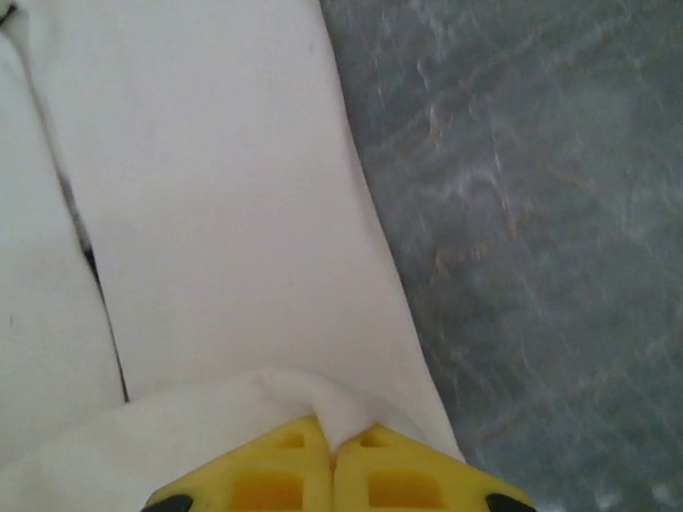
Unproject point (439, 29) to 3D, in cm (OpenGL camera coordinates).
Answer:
(3.9, 9.0, -19.0)

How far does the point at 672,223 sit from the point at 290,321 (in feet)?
0.488

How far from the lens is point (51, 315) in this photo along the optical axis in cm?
21.7

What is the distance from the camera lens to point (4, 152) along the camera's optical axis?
8.96 inches

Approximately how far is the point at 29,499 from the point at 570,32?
0.992 feet

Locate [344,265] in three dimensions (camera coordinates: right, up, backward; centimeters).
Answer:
(0.1, -0.4, -19.1)

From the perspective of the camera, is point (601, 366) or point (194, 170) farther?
point (194, 170)

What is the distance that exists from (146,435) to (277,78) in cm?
16.2

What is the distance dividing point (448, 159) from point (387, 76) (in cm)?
4.2

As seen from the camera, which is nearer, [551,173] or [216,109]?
[551,173]

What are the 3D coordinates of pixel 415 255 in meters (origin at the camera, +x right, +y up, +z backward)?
(0.030, 0.000, -0.192)

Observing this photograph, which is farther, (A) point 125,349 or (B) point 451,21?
(A) point 125,349

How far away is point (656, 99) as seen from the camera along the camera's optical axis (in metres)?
0.175

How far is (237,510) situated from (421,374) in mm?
126

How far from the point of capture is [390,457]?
7.3 centimetres

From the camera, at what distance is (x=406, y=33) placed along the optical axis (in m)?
0.192

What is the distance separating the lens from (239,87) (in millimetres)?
203

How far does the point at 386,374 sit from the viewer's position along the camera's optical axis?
0.186m

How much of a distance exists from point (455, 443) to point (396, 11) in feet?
0.569

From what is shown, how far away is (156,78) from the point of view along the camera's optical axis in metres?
0.212

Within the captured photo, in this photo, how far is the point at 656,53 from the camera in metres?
0.175
